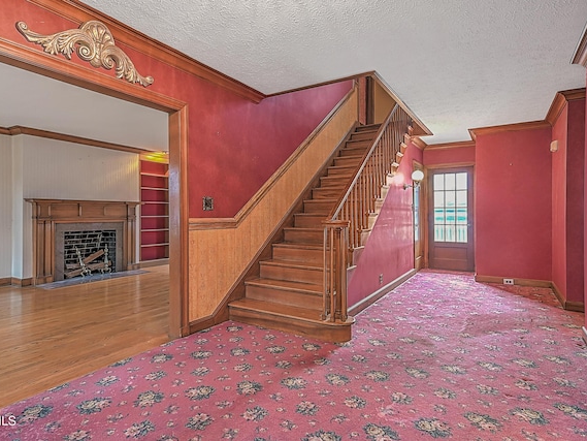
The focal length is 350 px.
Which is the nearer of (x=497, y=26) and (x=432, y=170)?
(x=497, y=26)

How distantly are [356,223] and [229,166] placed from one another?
1515mm

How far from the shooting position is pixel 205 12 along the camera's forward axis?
2433mm

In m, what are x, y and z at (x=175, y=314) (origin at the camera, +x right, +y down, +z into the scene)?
(-1.09, 0.87, 3.25)

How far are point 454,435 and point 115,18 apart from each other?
11.1 ft

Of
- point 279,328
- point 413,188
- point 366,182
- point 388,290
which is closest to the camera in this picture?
point 279,328

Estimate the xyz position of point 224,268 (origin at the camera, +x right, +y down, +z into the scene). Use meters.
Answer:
(-0.74, 0.51, 3.73)

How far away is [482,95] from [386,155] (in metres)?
1.33

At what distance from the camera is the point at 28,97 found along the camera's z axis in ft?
13.9

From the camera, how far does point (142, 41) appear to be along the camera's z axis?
2.79 meters

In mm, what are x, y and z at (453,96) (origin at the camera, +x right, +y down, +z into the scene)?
(1921, -1488, 4227)

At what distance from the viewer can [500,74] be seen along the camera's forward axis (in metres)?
3.56

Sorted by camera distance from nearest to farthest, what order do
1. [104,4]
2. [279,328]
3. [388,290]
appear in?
[104,4]
[279,328]
[388,290]

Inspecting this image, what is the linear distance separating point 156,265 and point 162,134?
3.25 meters

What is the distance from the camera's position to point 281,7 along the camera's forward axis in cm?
237

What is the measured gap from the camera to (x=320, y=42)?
9.39ft

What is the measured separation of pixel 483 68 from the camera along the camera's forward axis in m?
3.41

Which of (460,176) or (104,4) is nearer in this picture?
(104,4)

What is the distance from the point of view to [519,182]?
5563 millimetres

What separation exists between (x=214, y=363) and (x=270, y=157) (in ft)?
8.48

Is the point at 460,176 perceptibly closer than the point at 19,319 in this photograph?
No

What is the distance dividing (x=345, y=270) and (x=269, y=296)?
1.05 meters

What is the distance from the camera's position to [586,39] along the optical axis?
276 centimetres
